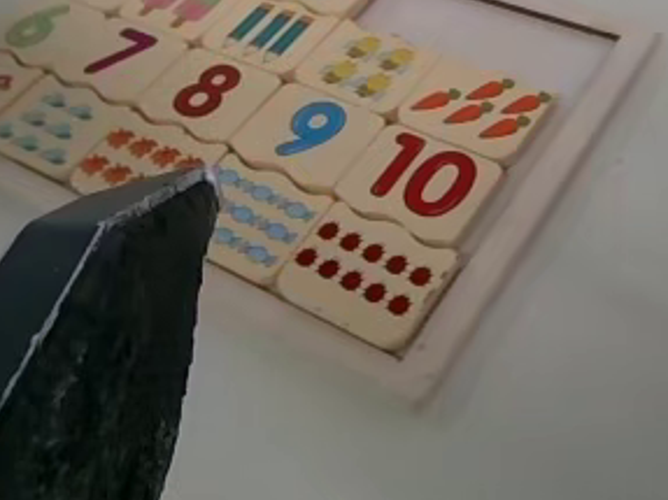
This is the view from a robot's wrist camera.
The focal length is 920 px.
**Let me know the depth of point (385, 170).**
237 mm

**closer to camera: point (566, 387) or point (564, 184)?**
point (566, 387)

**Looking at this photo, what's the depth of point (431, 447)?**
191 mm

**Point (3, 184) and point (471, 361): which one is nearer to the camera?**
point (471, 361)

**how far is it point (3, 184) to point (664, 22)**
193 mm

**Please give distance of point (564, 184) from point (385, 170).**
46 mm

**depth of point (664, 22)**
251 mm

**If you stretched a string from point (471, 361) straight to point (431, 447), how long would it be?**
21 mm

